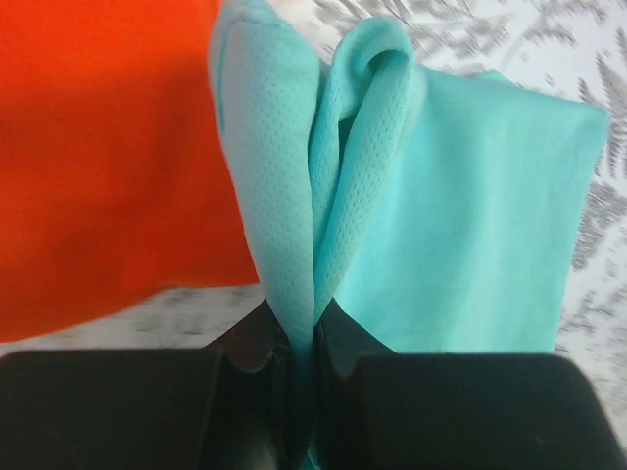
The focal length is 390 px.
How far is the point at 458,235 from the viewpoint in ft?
0.706

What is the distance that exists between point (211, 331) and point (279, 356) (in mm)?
135

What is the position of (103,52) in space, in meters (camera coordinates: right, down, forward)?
(-0.088, -0.081, 0.166)

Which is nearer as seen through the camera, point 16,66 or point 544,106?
point 16,66

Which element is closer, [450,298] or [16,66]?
[16,66]

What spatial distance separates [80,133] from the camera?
171mm

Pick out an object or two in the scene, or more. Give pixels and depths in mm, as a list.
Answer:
- bright red-orange t-shirt (98, 147): 174 mm

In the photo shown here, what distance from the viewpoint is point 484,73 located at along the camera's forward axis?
0.699 feet

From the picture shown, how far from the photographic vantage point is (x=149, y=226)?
0.606ft

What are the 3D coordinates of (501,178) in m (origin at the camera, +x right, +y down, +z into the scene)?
(0.113, -0.035, 0.221)

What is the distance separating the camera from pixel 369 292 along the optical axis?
0.193 meters

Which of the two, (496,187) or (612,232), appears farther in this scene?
(612,232)

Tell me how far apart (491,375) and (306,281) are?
61 mm

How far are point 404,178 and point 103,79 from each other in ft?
0.493

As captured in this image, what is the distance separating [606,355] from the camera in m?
0.275

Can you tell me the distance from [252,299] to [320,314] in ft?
0.373

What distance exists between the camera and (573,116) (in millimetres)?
226

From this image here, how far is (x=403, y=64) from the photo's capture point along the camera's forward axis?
0.089m
